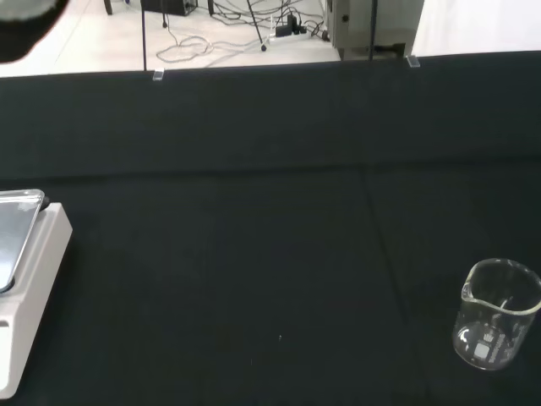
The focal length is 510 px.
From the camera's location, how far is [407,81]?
962 mm

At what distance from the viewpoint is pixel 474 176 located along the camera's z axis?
754mm

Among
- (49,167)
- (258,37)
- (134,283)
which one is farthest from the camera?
(258,37)

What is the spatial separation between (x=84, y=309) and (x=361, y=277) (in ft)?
1.058

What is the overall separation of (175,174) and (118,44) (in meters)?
2.164

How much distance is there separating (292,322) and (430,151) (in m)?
0.382

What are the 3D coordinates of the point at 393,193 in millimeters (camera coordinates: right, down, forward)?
(170, -15, 729)

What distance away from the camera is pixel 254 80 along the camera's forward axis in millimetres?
976

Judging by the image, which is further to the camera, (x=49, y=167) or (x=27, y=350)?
(x=49, y=167)

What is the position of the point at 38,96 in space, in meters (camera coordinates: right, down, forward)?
(-0.426, -0.195, 0.947)

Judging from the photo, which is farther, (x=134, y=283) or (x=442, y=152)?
(x=442, y=152)

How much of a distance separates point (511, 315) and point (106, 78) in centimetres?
82.2

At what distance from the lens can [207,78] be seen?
98.8 centimetres

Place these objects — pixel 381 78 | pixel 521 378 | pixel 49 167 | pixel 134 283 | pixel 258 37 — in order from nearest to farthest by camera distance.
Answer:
1. pixel 521 378
2. pixel 134 283
3. pixel 49 167
4. pixel 381 78
5. pixel 258 37

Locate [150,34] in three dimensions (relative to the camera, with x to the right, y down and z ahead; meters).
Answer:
(-0.653, -0.902, 2.763)

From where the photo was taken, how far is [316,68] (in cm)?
100.8

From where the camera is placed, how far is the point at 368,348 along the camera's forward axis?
1.797 feet

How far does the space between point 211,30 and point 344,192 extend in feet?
7.496

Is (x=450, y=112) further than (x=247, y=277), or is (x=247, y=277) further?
(x=450, y=112)

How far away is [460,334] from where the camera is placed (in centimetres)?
52.5

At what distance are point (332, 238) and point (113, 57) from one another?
2230 millimetres

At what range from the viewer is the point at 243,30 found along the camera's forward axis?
277.4 cm

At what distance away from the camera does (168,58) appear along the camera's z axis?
2555 millimetres
